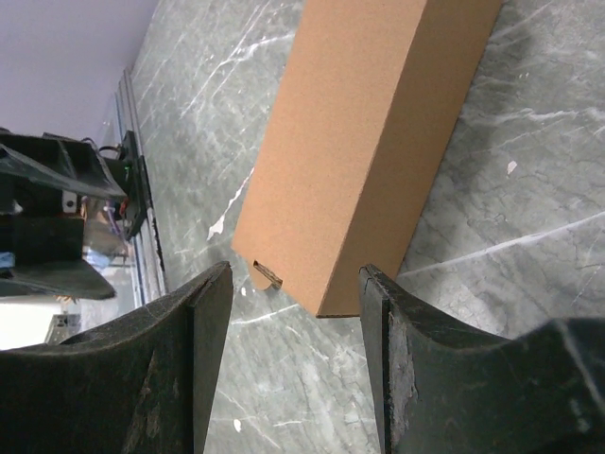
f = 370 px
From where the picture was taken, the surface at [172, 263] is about 0.437 meters away.
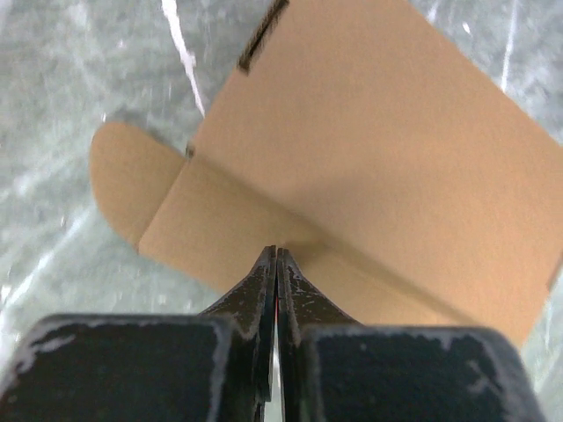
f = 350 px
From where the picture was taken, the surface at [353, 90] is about 0.124 meters away.
